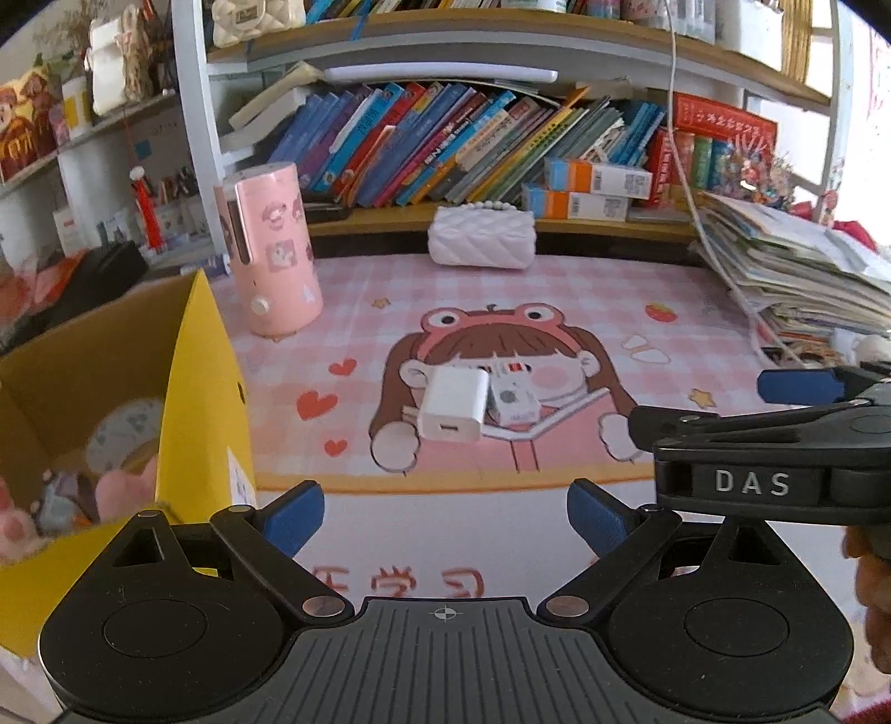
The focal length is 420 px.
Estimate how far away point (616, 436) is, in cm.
27.7
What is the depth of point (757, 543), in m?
0.070
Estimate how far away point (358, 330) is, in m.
0.390
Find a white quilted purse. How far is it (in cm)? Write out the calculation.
Location: (465, 235)
Endpoints: (428, 233), (535, 239)
Span in the image = √((535 − 428)² + (239 − 233)²) = 107 px
Real span ≈ 12.1 cm
Depth = focal length × real span / span in the image = 420 × 12.1 / 107 = 47.5 cm
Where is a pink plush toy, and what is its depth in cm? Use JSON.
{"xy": [122, 493], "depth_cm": 17.7}
